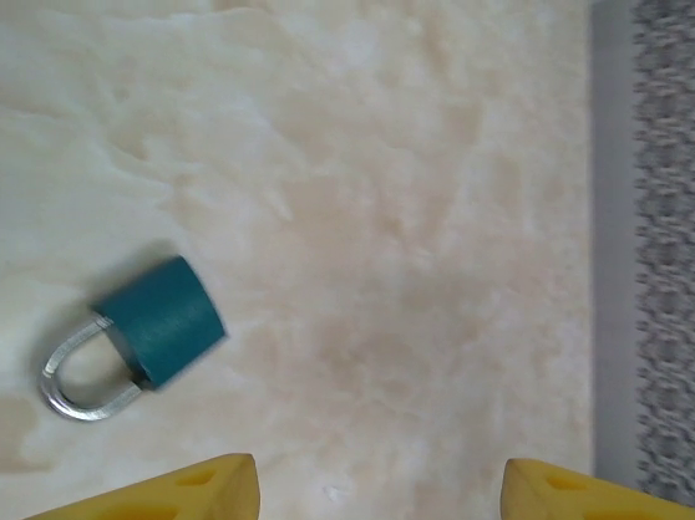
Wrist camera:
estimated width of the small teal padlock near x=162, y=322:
3.6 cm
